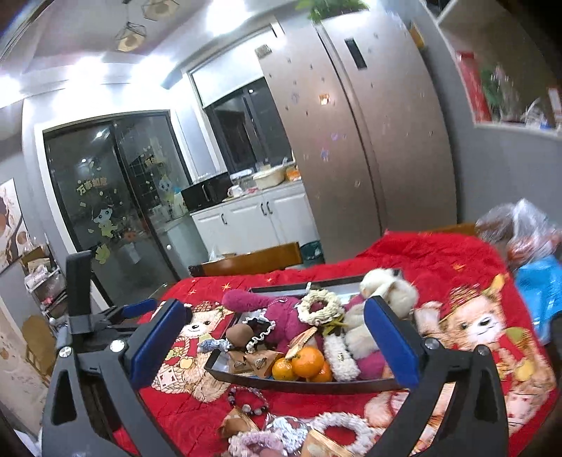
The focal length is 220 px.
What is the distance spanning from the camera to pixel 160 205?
1971 mm

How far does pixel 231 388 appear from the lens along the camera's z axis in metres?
0.27

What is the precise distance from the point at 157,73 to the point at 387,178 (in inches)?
99.47

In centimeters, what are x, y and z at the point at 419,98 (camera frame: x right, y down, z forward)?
(73.2, -69.3, 74.5)

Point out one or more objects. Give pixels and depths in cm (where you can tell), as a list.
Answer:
- tray (299, 385): 22.1 cm
- white plush (383, 292)
- blanket (439, 260): 33.8 cm
- pink plush (281, 316): 31.1 cm
- cream ring (318, 306)
- white ring (342, 431)

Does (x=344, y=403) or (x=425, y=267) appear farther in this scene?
(x=425, y=267)

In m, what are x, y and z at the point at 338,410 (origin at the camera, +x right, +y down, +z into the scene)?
(0.078, 0.216, 0.192)

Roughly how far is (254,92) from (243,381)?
2.28 meters

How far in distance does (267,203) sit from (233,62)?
1.56 m

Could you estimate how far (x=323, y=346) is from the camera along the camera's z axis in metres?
0.26

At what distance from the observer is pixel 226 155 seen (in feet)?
7.42

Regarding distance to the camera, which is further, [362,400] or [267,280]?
[267,280]

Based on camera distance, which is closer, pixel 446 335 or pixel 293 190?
pixel 446 335

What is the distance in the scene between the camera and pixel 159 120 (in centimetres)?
197.5

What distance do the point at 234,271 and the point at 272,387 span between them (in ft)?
1.81

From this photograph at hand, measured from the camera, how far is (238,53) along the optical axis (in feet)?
5.26

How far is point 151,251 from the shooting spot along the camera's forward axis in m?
1.82

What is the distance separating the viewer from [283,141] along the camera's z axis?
197.1 centimetres
